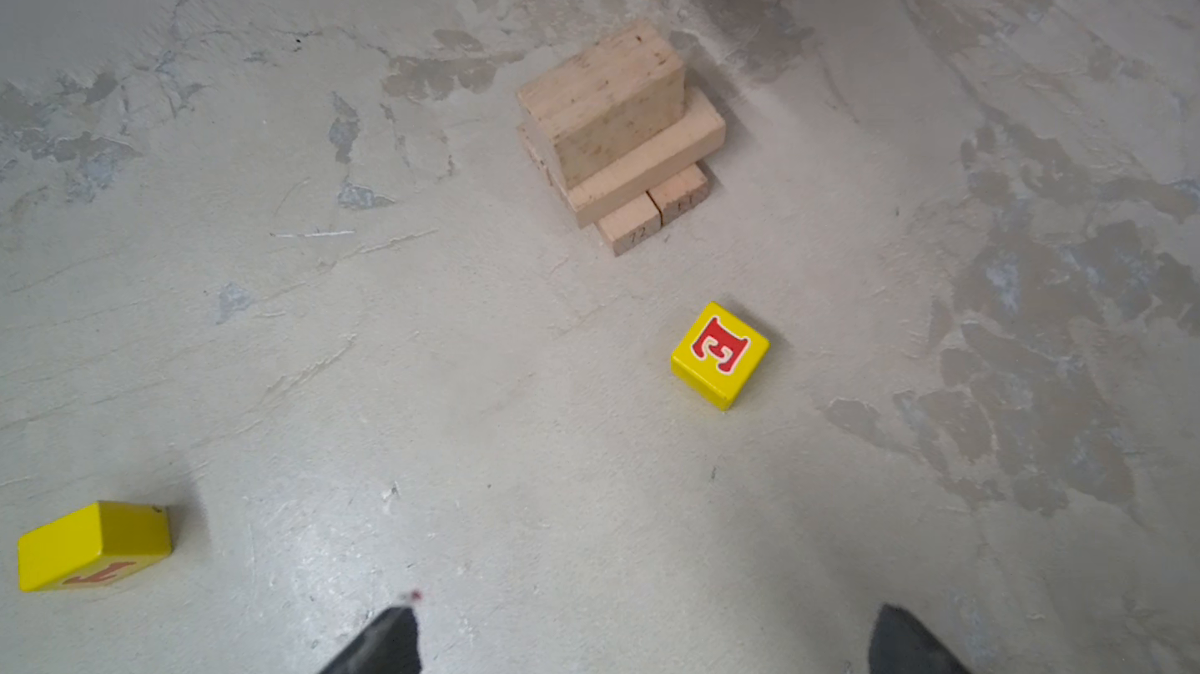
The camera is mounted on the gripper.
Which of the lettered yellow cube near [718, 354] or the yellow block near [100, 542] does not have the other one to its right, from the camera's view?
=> The lettered yellow cube.
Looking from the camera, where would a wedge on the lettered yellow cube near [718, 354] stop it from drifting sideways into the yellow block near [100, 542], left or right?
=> Left.
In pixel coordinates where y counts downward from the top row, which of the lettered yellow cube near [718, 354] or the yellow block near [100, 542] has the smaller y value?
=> The lettered yellow cube.
